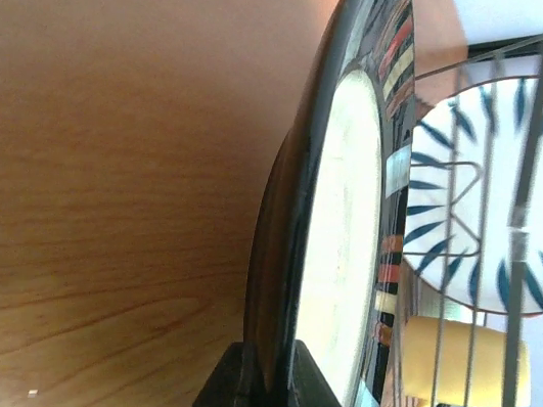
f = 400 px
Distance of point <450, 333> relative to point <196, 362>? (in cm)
31.0 centimetres

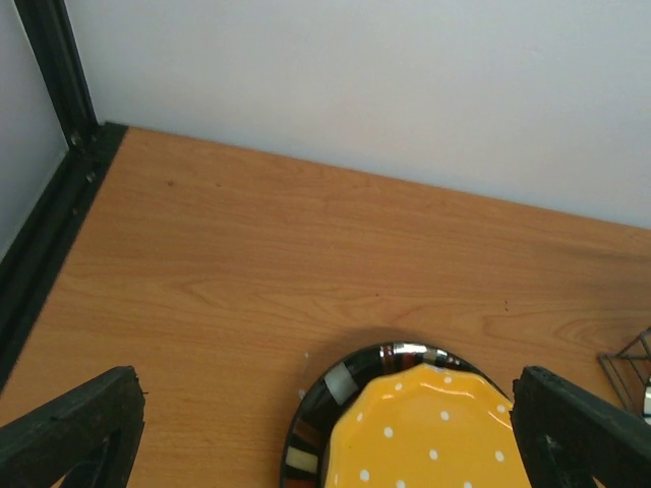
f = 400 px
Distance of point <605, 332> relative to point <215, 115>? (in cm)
52.6 centimetres

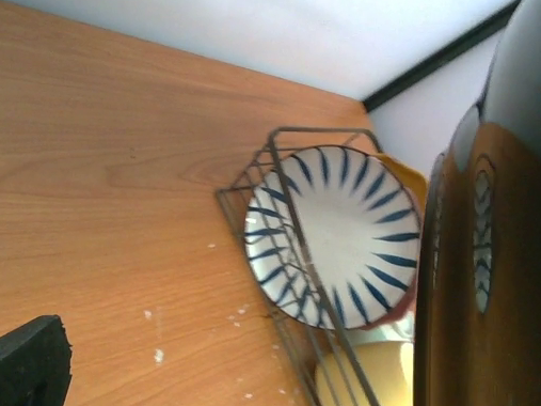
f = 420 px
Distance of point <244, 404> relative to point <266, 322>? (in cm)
9.4 centimetres

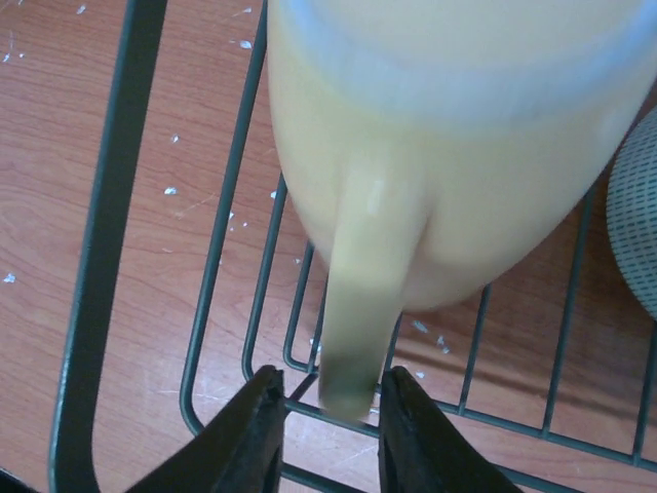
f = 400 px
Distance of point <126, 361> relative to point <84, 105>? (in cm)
14.1 centimetres

